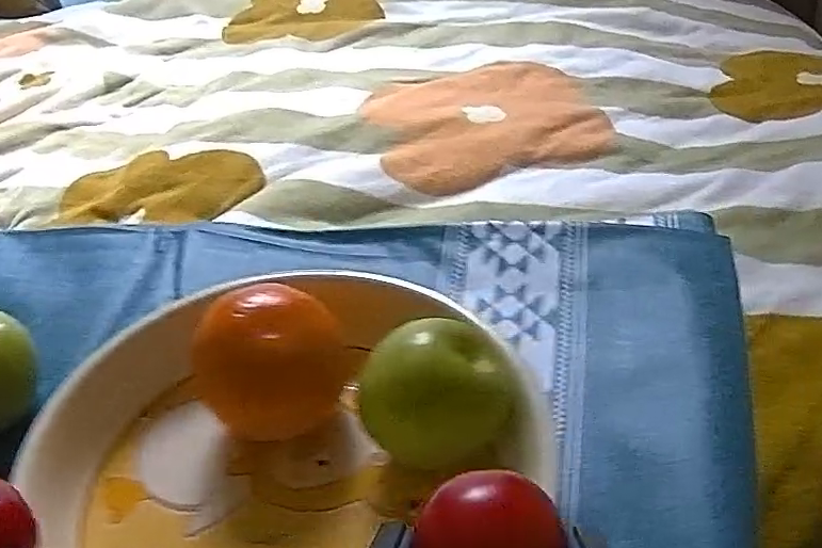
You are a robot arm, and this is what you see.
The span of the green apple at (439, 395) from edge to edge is 5.5 cm.
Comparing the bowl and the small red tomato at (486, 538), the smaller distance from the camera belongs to the small red tomato.
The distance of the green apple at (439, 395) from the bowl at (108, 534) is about 14.2 cm.
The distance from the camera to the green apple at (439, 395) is 27.2 cm.
